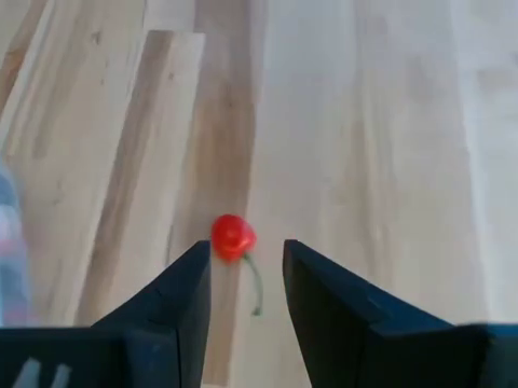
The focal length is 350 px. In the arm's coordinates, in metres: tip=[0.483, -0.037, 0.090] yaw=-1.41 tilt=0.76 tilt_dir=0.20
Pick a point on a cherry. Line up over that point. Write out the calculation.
Cherry: pixel (233, 236)
Spot straight below the gripper: (241, 293)
Gap right in the picture ≈ -0.004 m
Gap up in the picture ≈ 0.027 m
Picture right, in the arm's axes = (cos(yaw), sin(yaw)) = (cos(-1.41), sin(-1.41)) = (0.160, -0.987)
Picture up, in the arm's axes = (-sin(yaw), cos(yaw)) = (0.987, 0.160)
Move = gap right * picture right + gap up * picture up = -0.004 * (0.160, -0.987) + 0.027 * (0.987, 0.160) = (0.026, 0.008) m
Target = tip + move = (0.483, -0.037) + (0.026, 0.008) = (0.509, -0.029) m
Length of the move = sqrt(0.026^2 + 0.008^2) = 0.027 m
Lined up before moving (within 0.02 m)? 0.027 >= 0.02, so no
